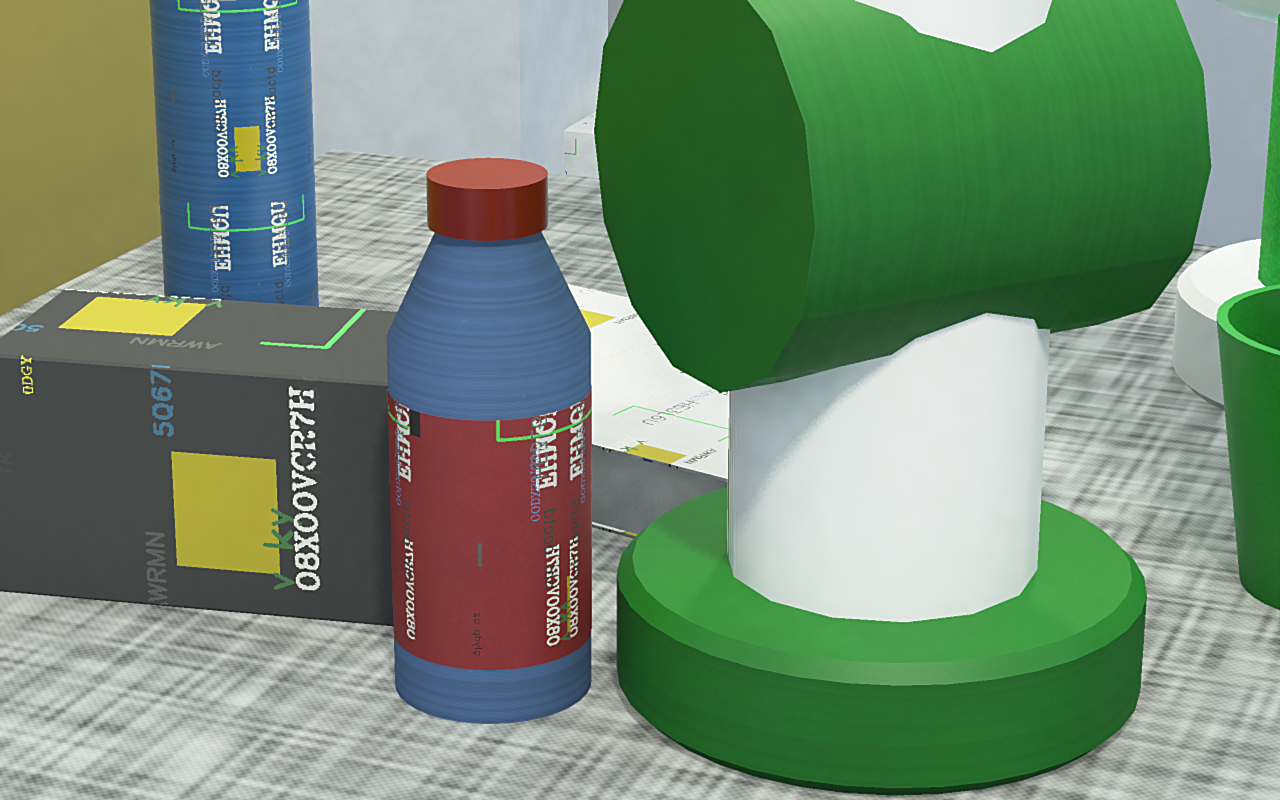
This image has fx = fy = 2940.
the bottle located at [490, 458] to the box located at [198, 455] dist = 0.11 m
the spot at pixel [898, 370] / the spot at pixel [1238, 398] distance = 0.15 m
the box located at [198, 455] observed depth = 0.80 m
